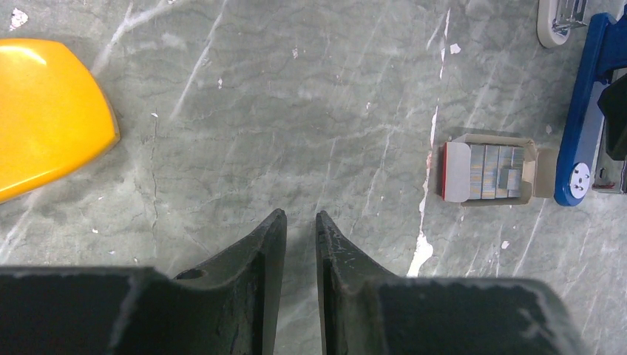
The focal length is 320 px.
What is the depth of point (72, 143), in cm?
10.0
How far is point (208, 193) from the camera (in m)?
0.138
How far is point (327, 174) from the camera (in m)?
0.162
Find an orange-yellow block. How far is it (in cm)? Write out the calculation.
Position in the image: (58, 118)
Opposite edges: (59, 43), (59, 177)
Apparent size = 177 - 43 = 134 px
Actual size ≈ 4.2 cm
Distance from the camera = focal length * actual size / apparent size = 320 * 4.2 / 134 = 10.0 cm
